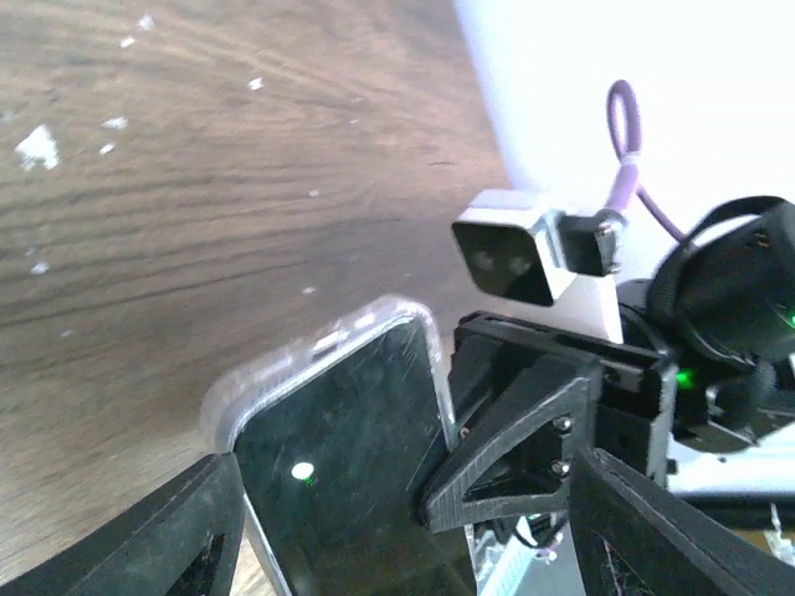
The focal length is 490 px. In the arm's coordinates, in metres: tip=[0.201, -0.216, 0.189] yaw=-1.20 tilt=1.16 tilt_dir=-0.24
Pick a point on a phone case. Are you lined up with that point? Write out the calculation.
Phone case: at (266, 379)
Going straight down, the gripper lands at: (260, 488)
Offset right in the image ~ -0.006 m
Offset up in the image ~ 0.025 m
Image right, in the arm's axes = (cos(yaw), sin(yaw)) = (cos(-1.20), sin(-1.20)) = (0.362, -0.932)
Image up, in the arm's axes = (-sin(yaw), cos(yaw)) = (0.932, 0.362)
Move = offset right * image right + offset up * image up = -0.006 * (0.362, -0.932) + 0.025 * (0.932, 0.362) = (0.021, 0.015) m
New position = tip + move = (0.201, -0.216) + (0.021, 0.015) = (0.222, -0.201) m
Distance to move = sqrt(0.021**2 + 0.015**2) = 0.026 m
Lined up (within 0.02 m)? 0.026 >= 0.02, so no
